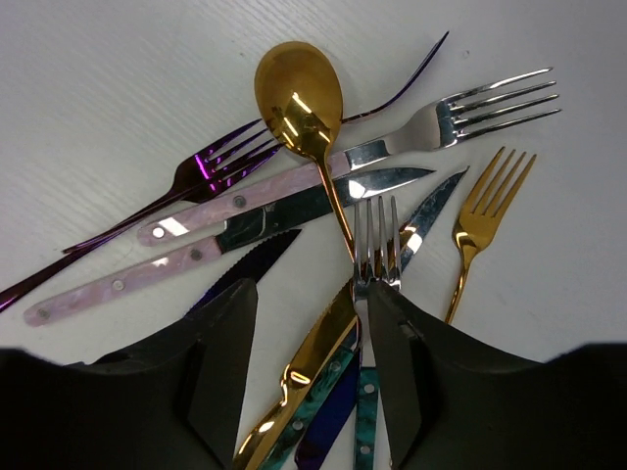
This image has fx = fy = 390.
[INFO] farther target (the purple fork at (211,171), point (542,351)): point (542,351)
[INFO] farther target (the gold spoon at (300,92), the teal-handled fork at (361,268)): the teal-handled fork
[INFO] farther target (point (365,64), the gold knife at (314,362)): the gold knife at (314,362)
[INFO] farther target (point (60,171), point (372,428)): point (372,428)
